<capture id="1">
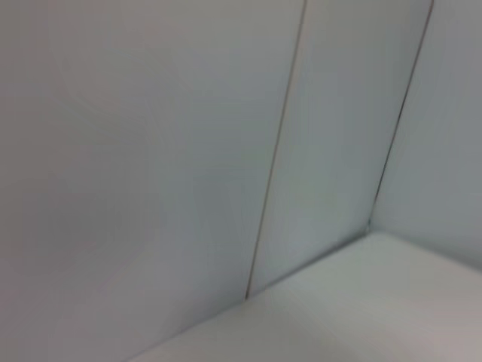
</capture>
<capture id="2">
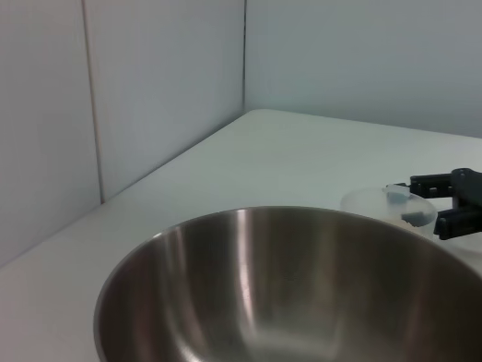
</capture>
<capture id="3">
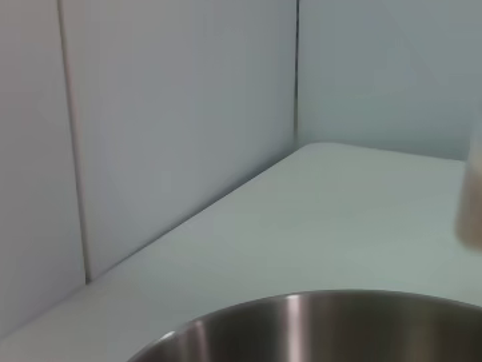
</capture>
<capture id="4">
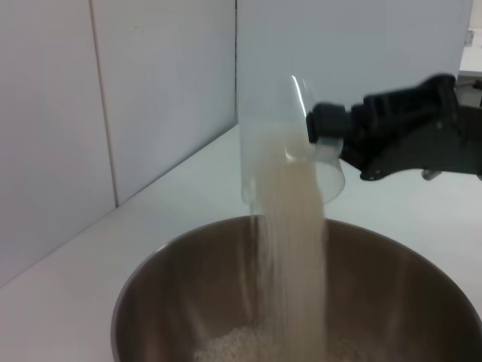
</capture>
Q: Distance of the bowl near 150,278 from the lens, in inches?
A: 12.9
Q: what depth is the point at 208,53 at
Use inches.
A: 29.4
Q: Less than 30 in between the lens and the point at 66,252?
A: yes
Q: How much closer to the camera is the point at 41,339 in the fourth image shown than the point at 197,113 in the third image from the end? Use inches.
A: 15.7
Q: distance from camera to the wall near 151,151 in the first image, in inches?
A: 14.7
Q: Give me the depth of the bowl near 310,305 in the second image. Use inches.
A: 16.3
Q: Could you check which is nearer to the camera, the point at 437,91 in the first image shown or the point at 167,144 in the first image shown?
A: point at 167,144 in the first image shown
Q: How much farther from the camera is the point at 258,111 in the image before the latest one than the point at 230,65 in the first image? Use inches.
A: 16.4
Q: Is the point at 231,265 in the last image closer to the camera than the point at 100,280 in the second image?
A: yes
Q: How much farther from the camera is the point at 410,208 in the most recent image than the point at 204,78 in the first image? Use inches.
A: 7.4
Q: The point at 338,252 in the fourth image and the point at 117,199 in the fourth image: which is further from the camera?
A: point at 117,199 in the fourth image
